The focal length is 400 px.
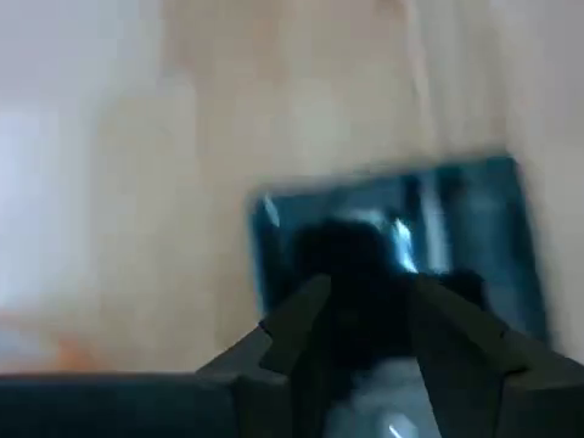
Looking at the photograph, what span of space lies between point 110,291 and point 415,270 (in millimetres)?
126

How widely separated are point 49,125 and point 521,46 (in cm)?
21.0

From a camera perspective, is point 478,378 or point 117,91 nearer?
point 478,378

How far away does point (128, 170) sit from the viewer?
0.580 ft

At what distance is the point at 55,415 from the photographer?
0.121ft

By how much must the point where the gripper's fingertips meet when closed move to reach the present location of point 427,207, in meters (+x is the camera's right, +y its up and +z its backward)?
(0.032, 0.025, -0.045)

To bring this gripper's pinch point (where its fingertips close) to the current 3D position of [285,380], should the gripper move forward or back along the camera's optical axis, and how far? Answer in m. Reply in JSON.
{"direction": "back", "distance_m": 0.055}

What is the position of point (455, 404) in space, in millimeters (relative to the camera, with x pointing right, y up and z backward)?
(31, -35, -71)

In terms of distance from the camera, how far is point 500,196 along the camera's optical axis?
0.156 metres

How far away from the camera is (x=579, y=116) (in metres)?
0.159

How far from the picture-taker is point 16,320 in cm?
17.5

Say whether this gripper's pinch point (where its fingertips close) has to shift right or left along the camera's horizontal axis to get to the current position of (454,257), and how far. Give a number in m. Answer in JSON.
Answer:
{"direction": "right", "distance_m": 0.043}

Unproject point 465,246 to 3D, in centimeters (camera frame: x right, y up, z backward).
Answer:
(7.0, -1.1, -15.2)

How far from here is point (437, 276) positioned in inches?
5.92

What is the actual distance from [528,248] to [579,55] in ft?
0.297

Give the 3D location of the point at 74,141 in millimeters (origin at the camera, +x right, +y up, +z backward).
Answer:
(-93, 33, -181)

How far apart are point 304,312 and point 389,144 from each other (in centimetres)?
10.8

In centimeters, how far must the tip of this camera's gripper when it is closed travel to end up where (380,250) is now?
4.8

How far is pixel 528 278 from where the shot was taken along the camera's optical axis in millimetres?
152

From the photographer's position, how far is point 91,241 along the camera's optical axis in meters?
0.175

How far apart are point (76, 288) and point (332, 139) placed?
0.125 meters

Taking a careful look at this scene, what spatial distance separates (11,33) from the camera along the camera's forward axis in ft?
0.620

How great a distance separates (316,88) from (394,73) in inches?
1.37

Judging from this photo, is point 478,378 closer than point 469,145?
Yes

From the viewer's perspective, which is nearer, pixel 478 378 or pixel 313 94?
pixel 478 378
